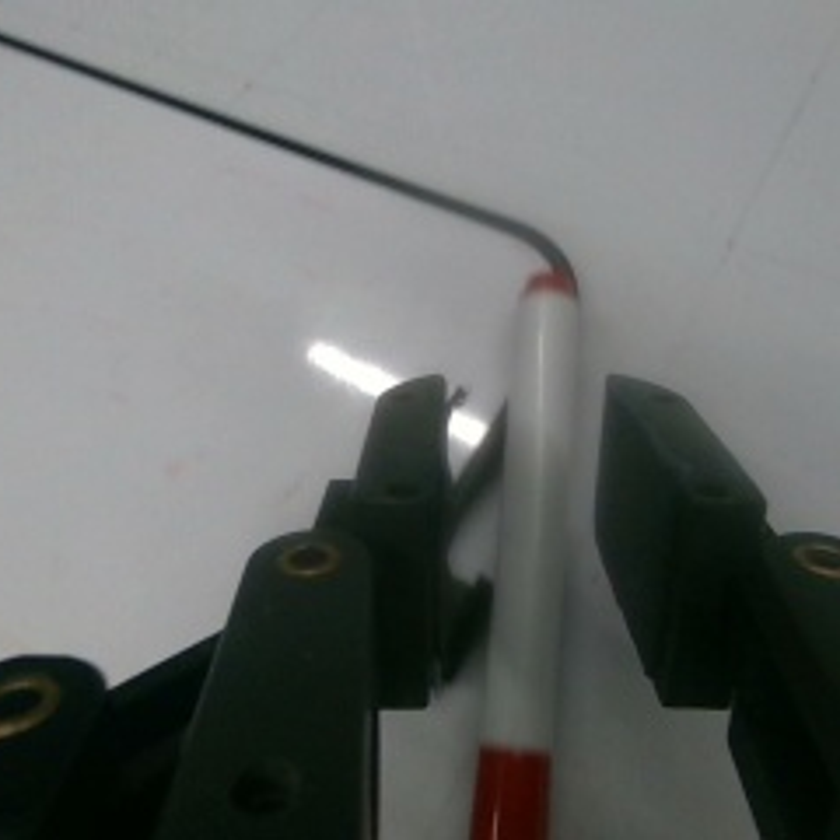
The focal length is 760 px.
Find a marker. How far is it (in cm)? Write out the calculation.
Position in the image: (512, 764)
Opposite edges: (498, 554), (564, 559)
Size in the image = sqrt((564 - 498)^2 + (559 - 554)^2) = 66 px
Real size ≈ 1.0 cm
Distance from the camera = focal length * real size / size in the image = 760 * 1.0 / 66 = 11.5 cm
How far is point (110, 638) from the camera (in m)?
0.121
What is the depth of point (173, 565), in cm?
12.6
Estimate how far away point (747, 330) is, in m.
0.141
